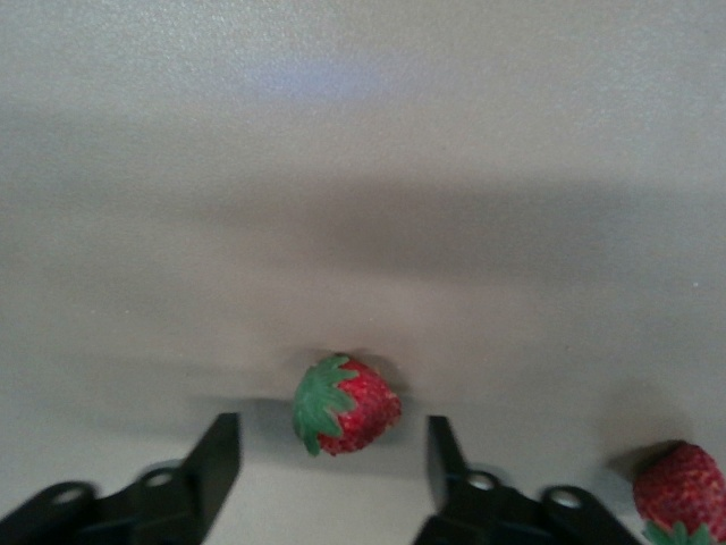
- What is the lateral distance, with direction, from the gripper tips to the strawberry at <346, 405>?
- 5 millimetres to the right
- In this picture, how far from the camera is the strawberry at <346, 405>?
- Roughly 135 millimetres
